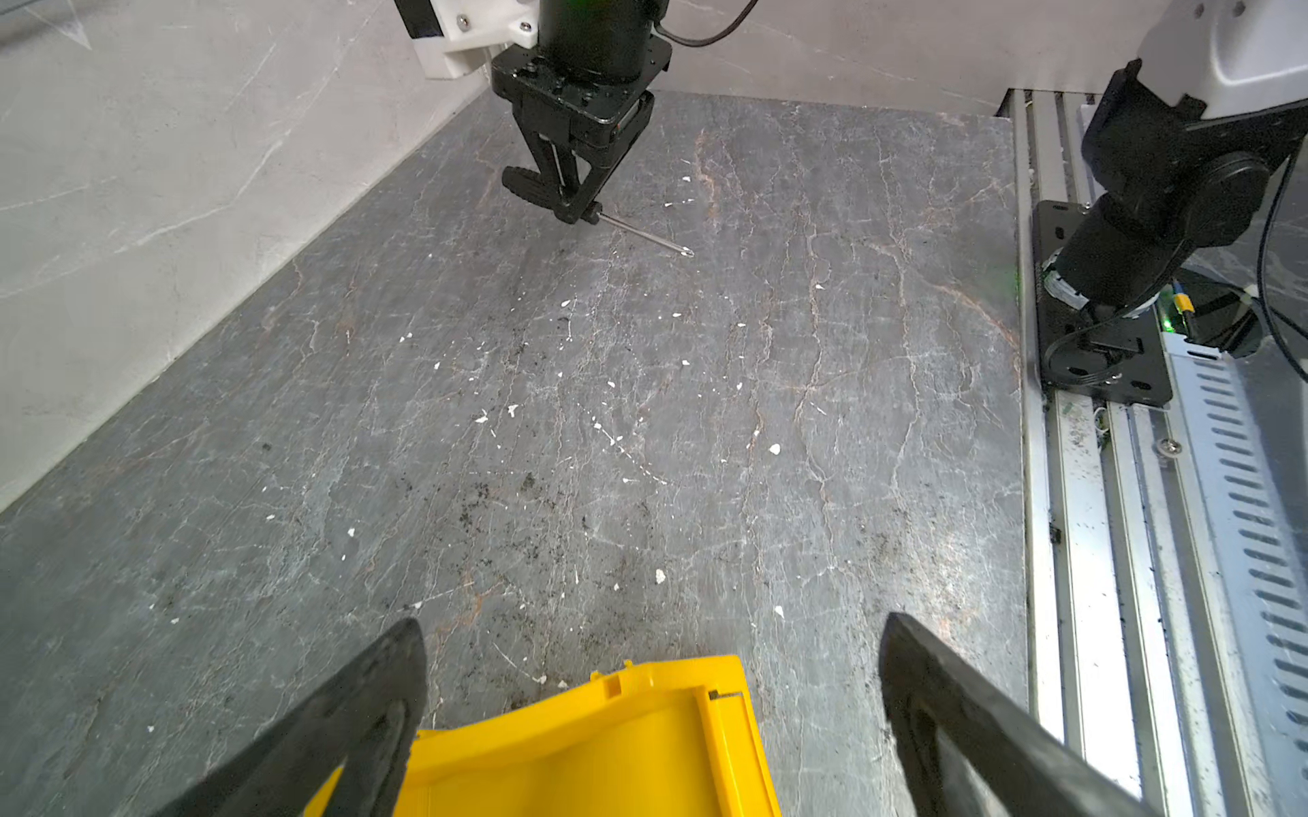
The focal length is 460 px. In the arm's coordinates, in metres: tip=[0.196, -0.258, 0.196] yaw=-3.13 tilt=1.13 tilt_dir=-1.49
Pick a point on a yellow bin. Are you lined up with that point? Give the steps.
Yellow bin: at (647, 741)
Where the gripper would land if lowered straight down: (700, 727)
Offset right in the image: about -0.028 m
Offset up in the image: about -0.005 m
Image right, in the arm's axes = (cos(yaw), sin(yaw)) = (cos(-3.13), sin(-3.13)) = (-1.000, -0.012)
Image up, in the arm's axes = (-sin(yaw), cos(yaw)) = (0.012, -1.000)
Move = offset right * image right + offset up * image up = -0.028 * (-1.000, -0.012) + (-0.005) * (0.012, -1.000) = (0.028, 0.005) m
Goal = tip + move = (0.196, -0.258) + (0.028, 0.005) = (0.224, -0.253) m
Distance to move = sqrt(0.028^2 + 0.005^2) = 0.028 m
Lined up (within 0.02 m)? 0.028 >= 0.02, so no
